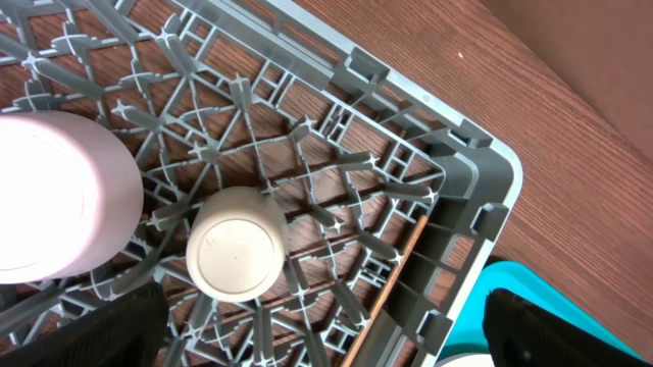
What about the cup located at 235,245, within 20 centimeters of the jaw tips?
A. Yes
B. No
A.

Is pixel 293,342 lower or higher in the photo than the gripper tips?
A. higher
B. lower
B.

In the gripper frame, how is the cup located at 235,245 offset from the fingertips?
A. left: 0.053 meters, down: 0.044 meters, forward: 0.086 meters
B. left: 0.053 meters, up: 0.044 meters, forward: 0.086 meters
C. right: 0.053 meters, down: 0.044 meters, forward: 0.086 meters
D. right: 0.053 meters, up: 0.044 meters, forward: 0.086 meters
A.

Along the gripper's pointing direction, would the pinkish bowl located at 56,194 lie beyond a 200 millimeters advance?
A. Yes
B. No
B.

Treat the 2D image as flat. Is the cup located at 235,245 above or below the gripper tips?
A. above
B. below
A.

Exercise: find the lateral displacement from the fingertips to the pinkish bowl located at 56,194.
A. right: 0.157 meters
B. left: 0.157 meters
B.

